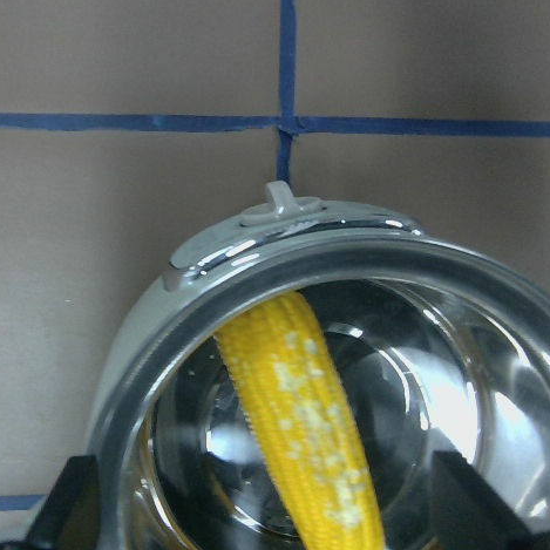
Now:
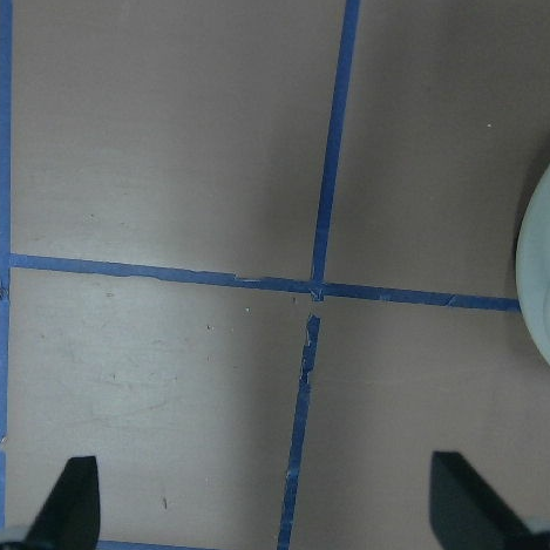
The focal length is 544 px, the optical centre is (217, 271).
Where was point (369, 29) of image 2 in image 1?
out of view
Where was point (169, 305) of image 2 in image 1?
out of view
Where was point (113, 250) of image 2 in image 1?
out of view
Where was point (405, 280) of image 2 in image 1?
[4, 484]
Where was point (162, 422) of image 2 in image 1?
out of view
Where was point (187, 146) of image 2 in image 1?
out of view
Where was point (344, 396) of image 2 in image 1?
out of view
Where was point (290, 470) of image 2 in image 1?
out of view
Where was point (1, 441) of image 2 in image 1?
out of view
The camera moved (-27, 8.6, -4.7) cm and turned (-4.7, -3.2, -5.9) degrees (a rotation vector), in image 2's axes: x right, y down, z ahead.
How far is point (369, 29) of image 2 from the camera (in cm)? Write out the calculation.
Match in image 1: out of view, so can't triangulate
Depth: about 37.7 cm
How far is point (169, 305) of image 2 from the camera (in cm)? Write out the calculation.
Match in image 1: out of view, so can't triangulate
Depth: about 41.6 cm
